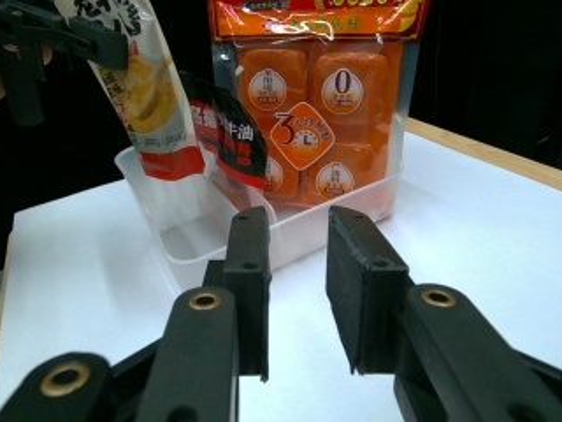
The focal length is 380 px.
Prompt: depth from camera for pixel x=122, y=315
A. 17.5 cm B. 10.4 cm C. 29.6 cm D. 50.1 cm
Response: C.

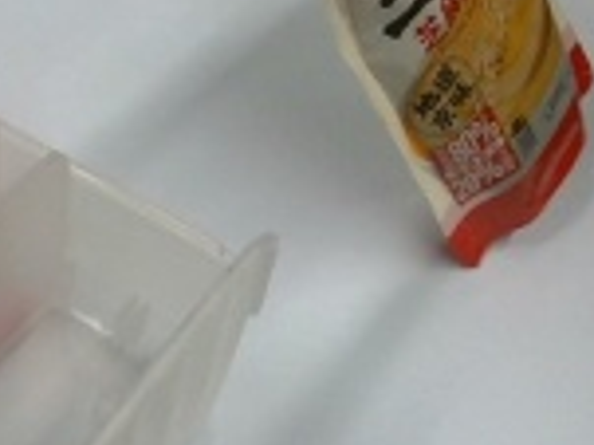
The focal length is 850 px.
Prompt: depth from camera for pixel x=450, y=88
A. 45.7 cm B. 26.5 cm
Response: B.

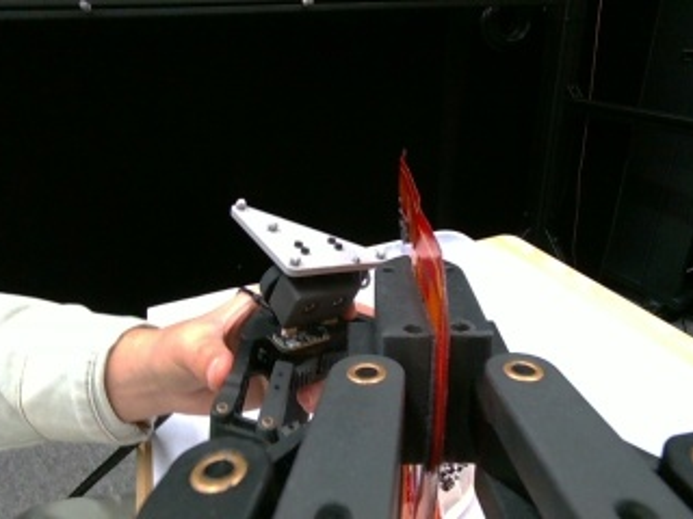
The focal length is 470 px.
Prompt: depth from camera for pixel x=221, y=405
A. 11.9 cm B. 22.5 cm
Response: B.

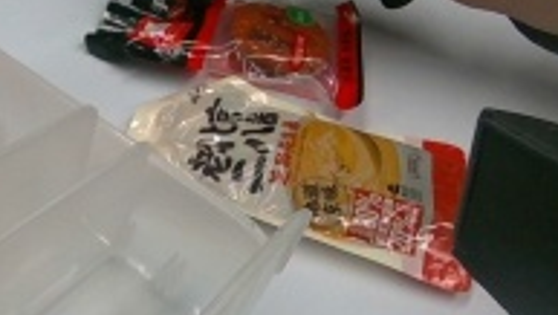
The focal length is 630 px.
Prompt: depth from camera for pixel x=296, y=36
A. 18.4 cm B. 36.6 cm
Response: B.

